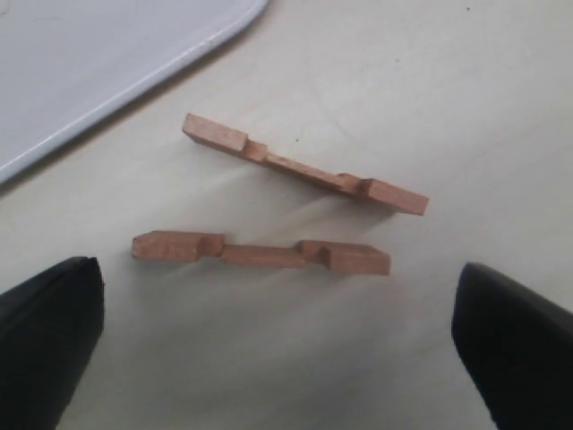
Pixel column 213, row 348 has a depth from the camera of 14.8cm.
From where the picture was taken, pixel column 497, row 264 is about 15.3cm away.
Of pixel column 534, row 328 and pixel column 295, row 75, the one nearer the lens is pixel column 534, row 328.
The camera is separated from pixel column 333, row 263 by 12.8cm.
In camera coordinates, pixel column 525, row 374 has a depth of 9.2cm.
Straight-line distance, pixel column 333, row 263 to pixel column 569, row 192: 9.1cm.
Measured in 3D, the distance from pixel column 534, row 328 to pixel column 213, row 348 is 9.7cm.
